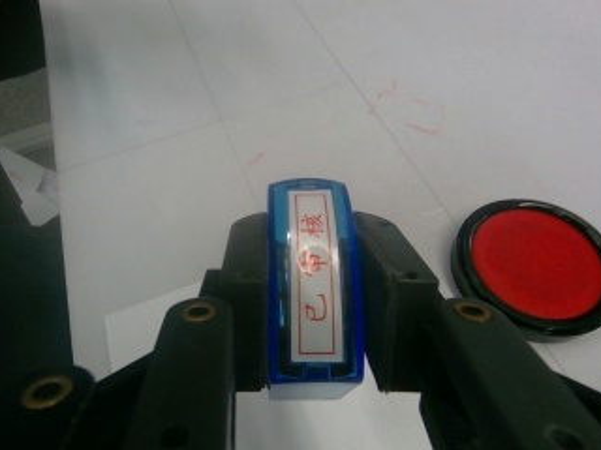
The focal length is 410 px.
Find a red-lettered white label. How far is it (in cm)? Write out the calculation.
Location: (316, 306)
Edge pixels: (311, 192), (317, 361)
Span in the image = √((317 − 311)² + (361 − 192)²) = 169 px
Physical span ≈ 3.8 cm
Distance = focal length × physical span / span in the image = 410 × 3.8 / 169 = 9.2 cm
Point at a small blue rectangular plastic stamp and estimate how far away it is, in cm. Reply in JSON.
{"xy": [316, 345], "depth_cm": 8.5}
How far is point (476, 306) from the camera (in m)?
0.07
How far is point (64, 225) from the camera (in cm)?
22.8
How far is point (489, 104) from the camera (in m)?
0.25
